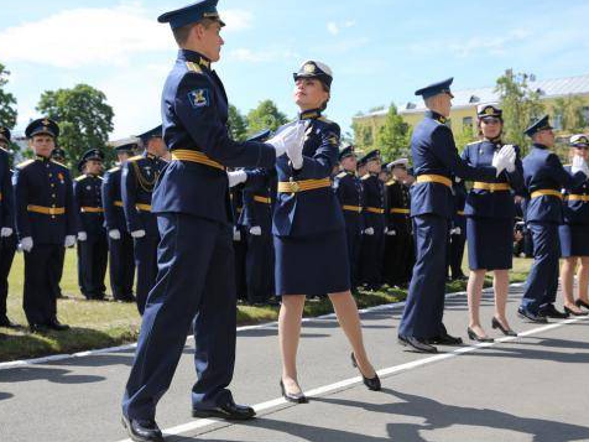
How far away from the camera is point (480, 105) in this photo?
25.6ft

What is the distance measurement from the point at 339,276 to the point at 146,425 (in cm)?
167

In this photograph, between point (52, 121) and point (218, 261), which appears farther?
point (52, 121)

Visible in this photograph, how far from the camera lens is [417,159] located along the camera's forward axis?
6819mm

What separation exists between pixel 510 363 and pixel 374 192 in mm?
6793

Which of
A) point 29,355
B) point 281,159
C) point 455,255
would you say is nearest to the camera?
point 281,159

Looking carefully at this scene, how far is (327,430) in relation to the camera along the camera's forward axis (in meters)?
4.21

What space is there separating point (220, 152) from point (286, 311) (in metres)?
1.51

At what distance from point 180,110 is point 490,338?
4540 mm

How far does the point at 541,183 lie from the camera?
878cm

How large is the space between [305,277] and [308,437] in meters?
1.22

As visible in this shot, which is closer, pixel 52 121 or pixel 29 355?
pixel 29 355

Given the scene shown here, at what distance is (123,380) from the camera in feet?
18.6

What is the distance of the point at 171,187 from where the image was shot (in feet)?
13.5

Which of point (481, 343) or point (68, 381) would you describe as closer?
point (68, 381)

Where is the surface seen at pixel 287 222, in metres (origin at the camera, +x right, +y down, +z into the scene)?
(-0.05, 0.01, 5.03)

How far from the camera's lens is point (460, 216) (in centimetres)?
1442

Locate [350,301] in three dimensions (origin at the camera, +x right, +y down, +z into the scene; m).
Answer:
(0.39, 0.56, 5.14)

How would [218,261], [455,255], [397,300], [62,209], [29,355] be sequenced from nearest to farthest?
[218,261], [29,355], [62,209], [397,300], [455,255]

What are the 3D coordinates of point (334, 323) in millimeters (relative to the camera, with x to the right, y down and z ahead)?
(470, 1200, 8665)

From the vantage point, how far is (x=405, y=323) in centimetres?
682

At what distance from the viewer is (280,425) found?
4.32 meters

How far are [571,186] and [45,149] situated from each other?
20.3 feet
